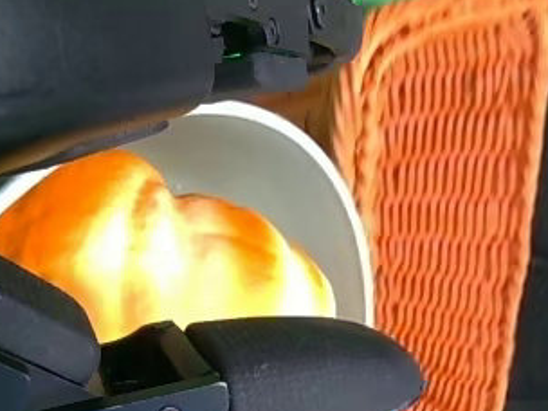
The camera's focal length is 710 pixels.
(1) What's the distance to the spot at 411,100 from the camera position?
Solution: It's roughly 40.5 centimeters from the lens.
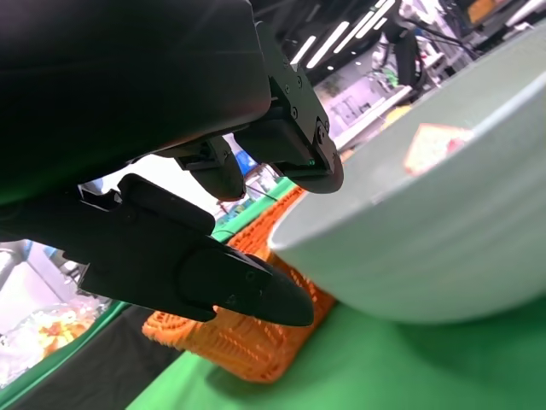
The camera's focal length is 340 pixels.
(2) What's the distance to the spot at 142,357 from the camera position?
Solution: It's roughly 78.0 centimeters from the lens.
